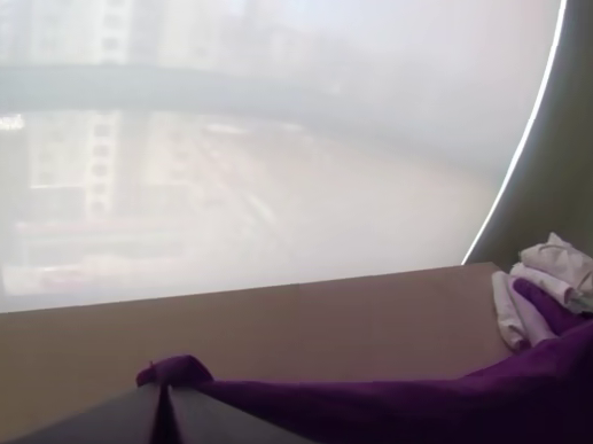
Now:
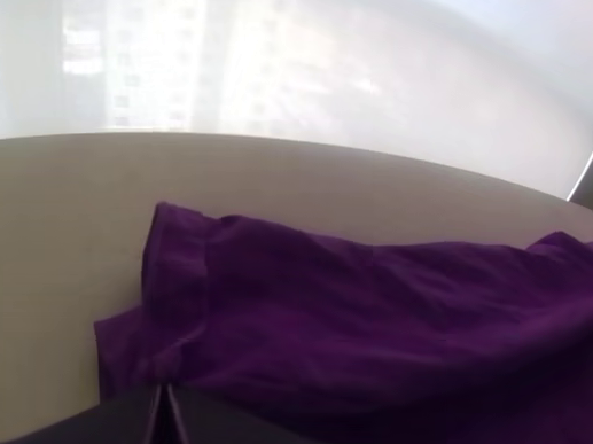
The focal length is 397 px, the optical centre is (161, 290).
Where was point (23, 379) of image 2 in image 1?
out of view
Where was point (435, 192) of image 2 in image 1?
[309, 318]
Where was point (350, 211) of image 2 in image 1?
[227, 364]
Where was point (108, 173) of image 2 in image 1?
[42, 356]
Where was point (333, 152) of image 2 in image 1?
[219, 300]
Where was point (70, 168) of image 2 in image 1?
[13, 351]
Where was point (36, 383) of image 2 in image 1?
out of view
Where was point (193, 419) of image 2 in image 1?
on the gripper
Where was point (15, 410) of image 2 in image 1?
out of view
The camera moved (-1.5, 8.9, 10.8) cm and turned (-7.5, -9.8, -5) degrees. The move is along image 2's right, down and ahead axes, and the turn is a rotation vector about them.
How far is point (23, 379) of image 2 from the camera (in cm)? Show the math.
Match in image 1: out of view, so can't triangulate
Depth by eye ≈ 16.7 cm
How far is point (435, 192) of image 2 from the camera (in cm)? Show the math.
Match in image 1: (309, 318)
Lens distortion: too large to triangulate
Depth by eye ≈ 30.5 cm
